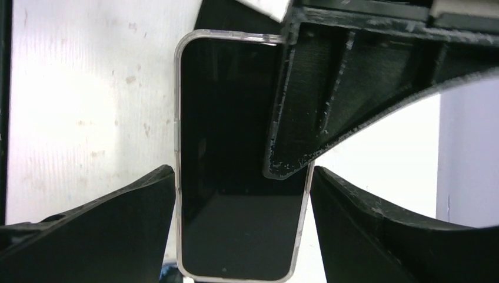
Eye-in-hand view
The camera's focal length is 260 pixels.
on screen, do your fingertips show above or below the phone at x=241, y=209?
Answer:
above
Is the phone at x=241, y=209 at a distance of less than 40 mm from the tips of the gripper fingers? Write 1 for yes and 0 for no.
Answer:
1
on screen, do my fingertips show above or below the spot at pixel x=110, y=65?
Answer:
below
